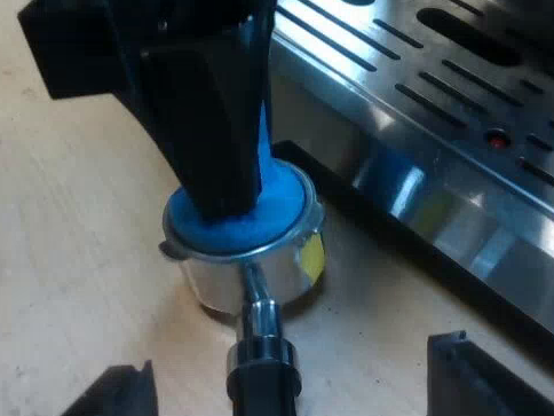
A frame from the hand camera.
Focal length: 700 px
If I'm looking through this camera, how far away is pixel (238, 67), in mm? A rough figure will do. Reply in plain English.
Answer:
195 mm.
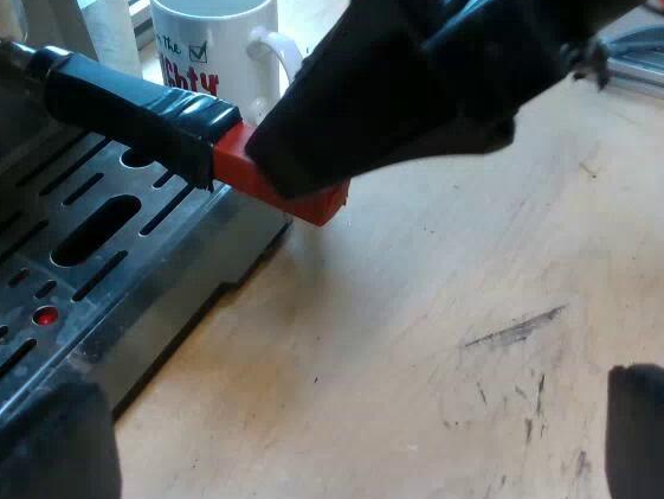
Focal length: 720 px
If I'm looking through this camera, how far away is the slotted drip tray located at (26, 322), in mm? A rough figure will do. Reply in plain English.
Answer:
317 mm.
